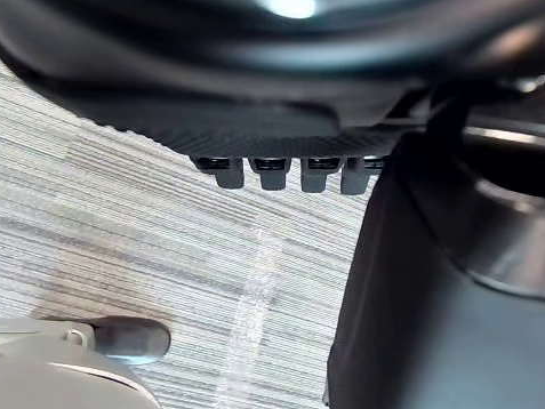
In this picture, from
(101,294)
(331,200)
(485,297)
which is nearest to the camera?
(485,297)

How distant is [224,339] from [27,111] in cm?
45.3

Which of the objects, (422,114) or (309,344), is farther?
(309,344)

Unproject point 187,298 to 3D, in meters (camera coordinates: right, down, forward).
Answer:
(-0.133, 0.149, 0.545)

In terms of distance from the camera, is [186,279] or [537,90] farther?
[186,279]

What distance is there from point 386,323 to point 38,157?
0.60 m

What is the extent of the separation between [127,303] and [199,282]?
10.6cm

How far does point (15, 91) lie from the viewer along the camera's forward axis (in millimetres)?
528

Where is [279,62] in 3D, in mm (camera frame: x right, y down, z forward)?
(1, -20, 48)

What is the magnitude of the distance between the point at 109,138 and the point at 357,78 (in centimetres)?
56.6

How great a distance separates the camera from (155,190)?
549 millimetres

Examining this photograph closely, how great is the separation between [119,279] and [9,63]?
0.52 m

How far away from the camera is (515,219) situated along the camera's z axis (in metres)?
0.04

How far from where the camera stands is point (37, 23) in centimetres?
4.9

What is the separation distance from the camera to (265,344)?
567 mm

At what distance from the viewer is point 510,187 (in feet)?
0.15

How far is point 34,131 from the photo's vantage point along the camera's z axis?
0.53 m

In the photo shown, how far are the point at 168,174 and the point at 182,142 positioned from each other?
1.664 ft

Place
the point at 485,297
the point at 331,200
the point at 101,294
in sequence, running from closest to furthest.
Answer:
the point at 485,297
the point at 101,294
the point at 331,200

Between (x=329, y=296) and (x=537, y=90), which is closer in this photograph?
(x=537, y=90)

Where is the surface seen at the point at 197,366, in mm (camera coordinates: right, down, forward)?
(-118, 254, 541)

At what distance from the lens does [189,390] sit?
1.756ft

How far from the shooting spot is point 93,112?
6.2 cm
